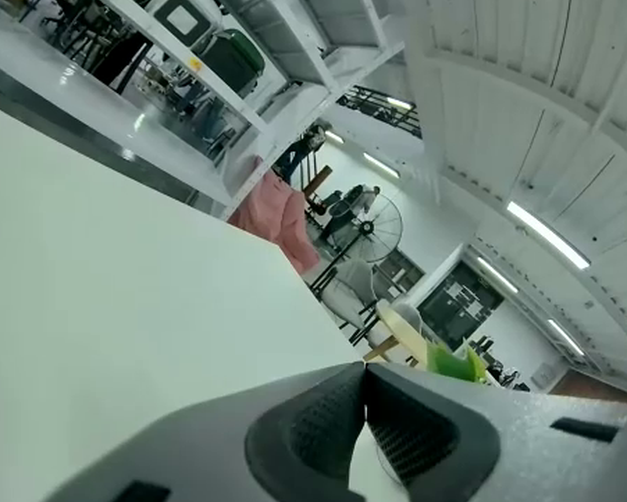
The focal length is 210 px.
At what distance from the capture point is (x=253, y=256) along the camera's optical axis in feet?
1.439

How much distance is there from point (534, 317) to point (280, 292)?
5272 millimetres

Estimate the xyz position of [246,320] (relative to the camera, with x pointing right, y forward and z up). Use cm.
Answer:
(-9.0, 27.1, -9.0)

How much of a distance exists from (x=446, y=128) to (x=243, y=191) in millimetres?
2789

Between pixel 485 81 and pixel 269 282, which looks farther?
pixel 485 81

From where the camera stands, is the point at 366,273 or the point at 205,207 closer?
the point at 205,207

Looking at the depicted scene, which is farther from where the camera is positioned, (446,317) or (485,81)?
(446,317)

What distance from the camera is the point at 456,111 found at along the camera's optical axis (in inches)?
74.20

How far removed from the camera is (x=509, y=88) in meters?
0.957

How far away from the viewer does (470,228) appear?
321.2cm

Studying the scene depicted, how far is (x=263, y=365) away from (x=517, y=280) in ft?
16.308

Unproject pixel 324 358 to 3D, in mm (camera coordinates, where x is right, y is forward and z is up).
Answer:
(13, 317, -173)

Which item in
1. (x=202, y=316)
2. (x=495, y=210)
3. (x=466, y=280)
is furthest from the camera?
(x=466, y=280)

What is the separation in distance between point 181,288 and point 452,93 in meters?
2.885

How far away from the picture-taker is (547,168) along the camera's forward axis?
1253mm

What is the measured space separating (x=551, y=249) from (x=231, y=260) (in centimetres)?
353.6

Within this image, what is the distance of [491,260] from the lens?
3342 mm

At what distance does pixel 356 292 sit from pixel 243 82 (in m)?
1.662

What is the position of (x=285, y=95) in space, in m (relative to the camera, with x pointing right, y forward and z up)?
(-0.238, 1.323, 1.092)

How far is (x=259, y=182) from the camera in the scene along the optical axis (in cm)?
146.6

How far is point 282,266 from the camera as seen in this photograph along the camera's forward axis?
0.503 meters

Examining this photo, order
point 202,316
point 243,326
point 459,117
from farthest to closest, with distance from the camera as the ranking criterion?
1. point 459,117
2. point 243,326
3. point 202,316

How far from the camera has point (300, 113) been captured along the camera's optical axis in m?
1.391
